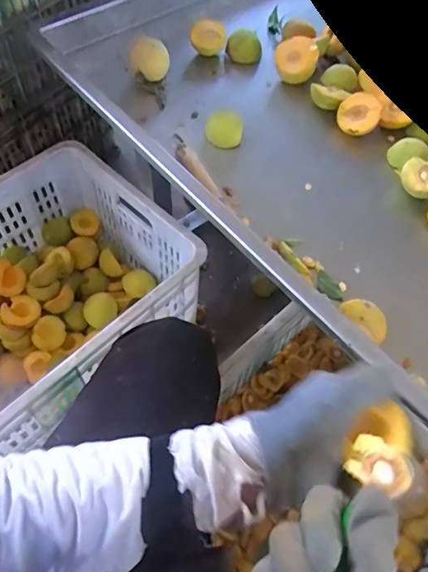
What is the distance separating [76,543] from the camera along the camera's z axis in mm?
295

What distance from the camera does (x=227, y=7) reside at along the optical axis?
902 millimetres

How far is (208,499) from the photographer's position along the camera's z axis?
1.003 feet

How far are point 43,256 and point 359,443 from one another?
0.751 metres

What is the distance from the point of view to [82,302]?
2.945ft

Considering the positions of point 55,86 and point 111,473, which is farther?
point 55,86

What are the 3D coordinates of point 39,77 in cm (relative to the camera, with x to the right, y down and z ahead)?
(-32.5, -38.9, 88.8)

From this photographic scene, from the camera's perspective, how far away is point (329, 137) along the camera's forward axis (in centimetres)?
69.3

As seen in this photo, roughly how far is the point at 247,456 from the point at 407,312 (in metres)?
0.328

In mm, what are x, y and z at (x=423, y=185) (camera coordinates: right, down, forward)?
(272, -130, 615)

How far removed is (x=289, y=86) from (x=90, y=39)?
34.2 centimetres

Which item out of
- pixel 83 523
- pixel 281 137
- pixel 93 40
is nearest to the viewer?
pixel 83 523

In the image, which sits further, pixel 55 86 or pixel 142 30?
pixel 55 86

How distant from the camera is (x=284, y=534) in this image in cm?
27.9

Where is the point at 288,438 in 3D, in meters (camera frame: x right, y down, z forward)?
(0.048, 0.099, 0.308)

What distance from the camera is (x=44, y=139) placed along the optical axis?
3.296 ft

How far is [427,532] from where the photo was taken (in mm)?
621

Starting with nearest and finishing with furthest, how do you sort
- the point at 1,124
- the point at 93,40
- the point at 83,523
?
the point at 83,523 < the point at 93,40 < the point at 1,124

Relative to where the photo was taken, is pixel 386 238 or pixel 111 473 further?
pixel 386 238

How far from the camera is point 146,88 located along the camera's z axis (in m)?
0.734

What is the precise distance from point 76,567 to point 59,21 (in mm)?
774

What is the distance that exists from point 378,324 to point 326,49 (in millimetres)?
481

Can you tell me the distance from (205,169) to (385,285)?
27.9 cm
